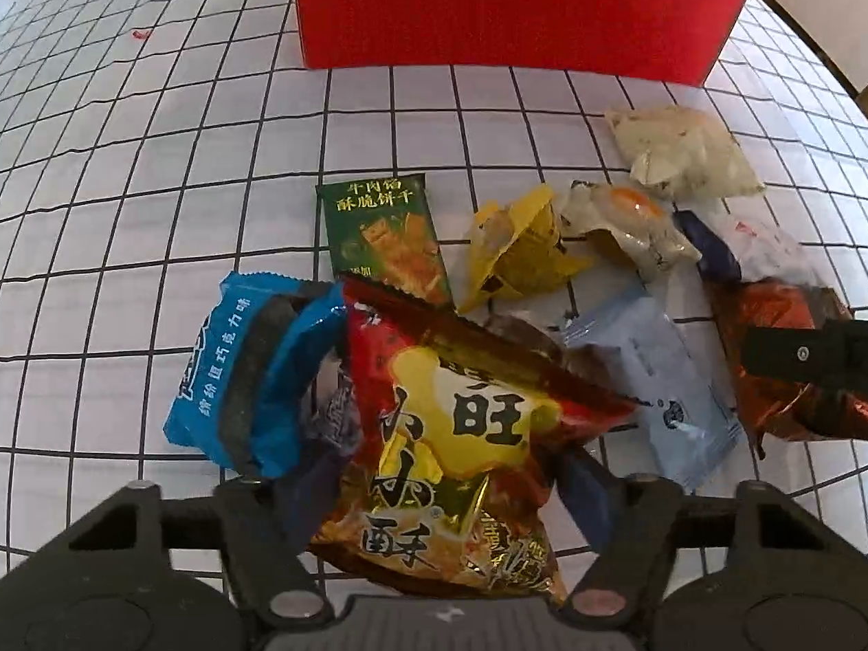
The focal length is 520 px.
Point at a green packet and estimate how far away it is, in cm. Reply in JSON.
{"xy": [379, 223], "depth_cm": 22.2}
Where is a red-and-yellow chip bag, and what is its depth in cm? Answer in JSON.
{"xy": [444, 490], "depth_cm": 12.9}
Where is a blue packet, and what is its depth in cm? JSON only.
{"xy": [260, 347], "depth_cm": 16.4}
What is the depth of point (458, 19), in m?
0.260
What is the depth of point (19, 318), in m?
0.199
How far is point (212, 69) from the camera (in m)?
0.282
